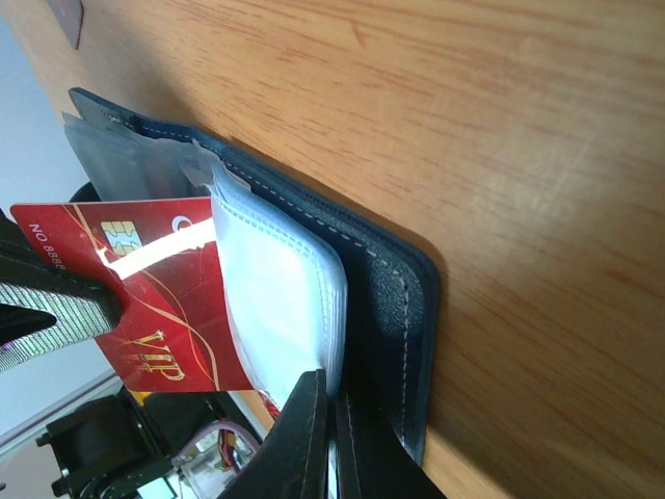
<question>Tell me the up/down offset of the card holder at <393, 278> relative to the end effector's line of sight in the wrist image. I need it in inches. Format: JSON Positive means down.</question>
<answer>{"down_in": -1.6}</answer>
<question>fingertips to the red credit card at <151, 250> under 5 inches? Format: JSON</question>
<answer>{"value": true}</answer>
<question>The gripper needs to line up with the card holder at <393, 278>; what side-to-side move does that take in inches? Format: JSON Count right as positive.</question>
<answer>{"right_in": 0.4}</answer>
